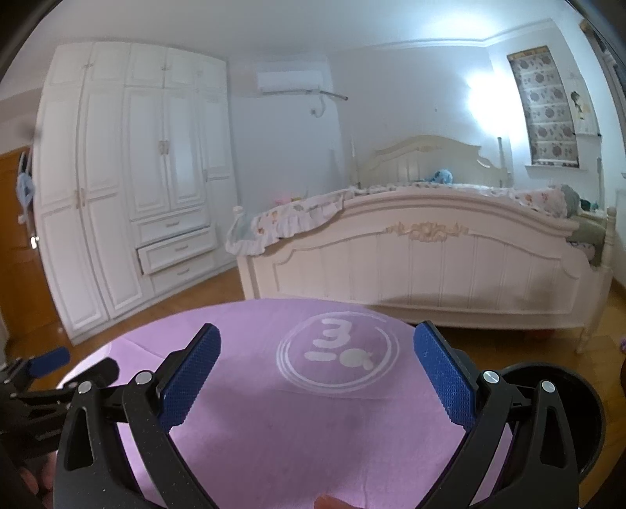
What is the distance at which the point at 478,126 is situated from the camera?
202.5cm

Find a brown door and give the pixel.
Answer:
(20, 243)

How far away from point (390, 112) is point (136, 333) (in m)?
3.195

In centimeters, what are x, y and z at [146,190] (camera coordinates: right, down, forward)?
(-148.4, -62.1, 169.3)

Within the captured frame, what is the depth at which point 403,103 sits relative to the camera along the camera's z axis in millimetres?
2383

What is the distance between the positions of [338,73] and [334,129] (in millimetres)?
880

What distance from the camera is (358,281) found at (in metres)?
1.063

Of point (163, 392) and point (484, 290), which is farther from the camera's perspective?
point (484, 290)

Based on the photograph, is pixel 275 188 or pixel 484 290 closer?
pixel 484 290

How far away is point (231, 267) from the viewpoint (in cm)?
261.2

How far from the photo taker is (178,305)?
1772 mm

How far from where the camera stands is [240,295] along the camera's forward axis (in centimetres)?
186.4

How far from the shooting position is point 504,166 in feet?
6.594

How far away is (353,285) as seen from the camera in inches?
42.52

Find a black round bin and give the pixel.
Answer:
[585,417]

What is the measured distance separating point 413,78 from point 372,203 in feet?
8.583

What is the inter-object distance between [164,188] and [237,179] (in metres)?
0.981

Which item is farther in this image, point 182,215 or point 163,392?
point 182,215

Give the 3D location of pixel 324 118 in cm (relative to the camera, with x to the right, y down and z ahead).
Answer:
(13.2, -188.3, 280.9)
